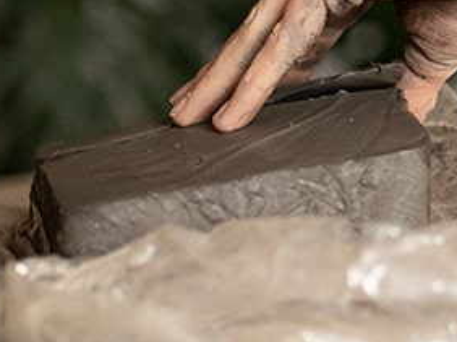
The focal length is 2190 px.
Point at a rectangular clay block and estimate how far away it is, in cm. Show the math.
Position in the image: (240, 169)
Endpoints: (33, 201), (428, 140)
Size in pixels = √((428 - 33)² + (201 - 140)²) = 400 px
Real size ≈ 18.1 cm
Depth = focal length × real size / size in pixels = 2190 × 18.1 / 400 = 99.1 cm
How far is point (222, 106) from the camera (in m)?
1.069
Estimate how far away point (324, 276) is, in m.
0.871
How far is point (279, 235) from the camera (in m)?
0.893
